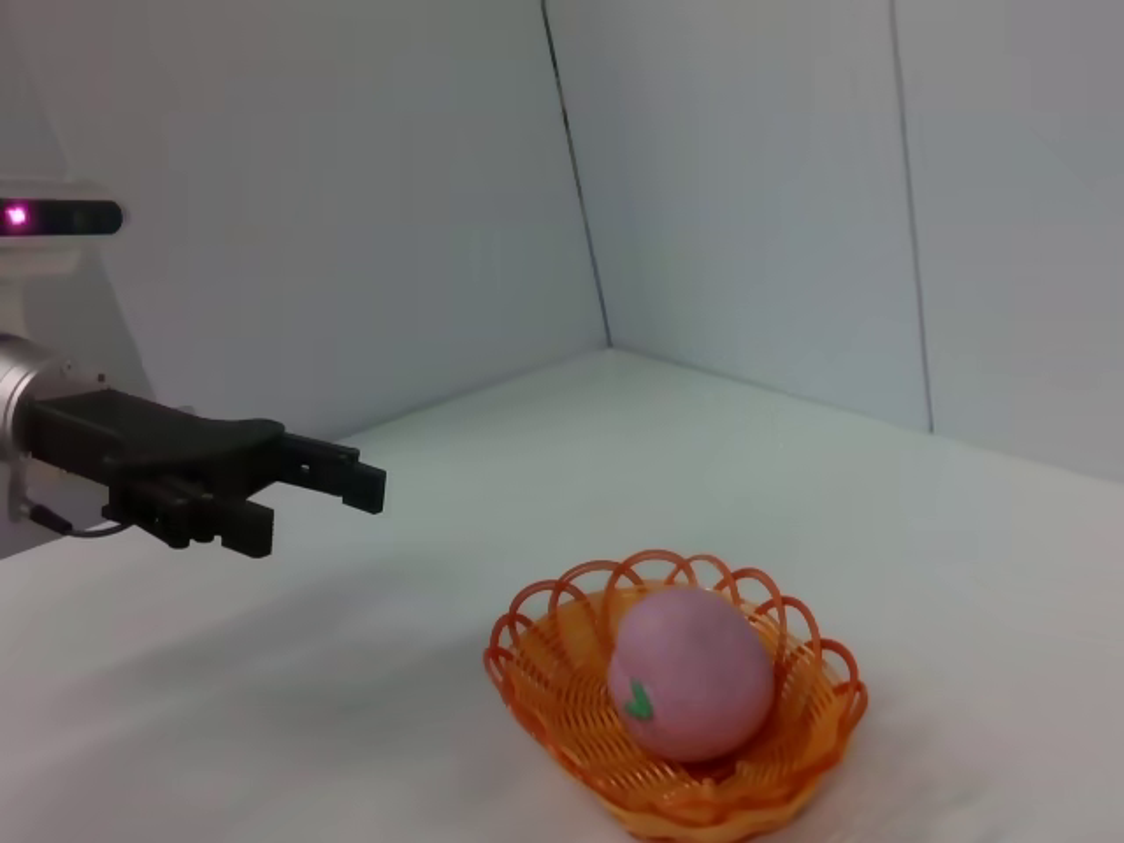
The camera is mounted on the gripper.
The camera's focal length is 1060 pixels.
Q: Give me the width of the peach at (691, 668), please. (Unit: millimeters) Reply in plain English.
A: My estimate is 62 millimeters.
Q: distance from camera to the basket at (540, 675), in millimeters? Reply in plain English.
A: Roughly 467 millimeters.
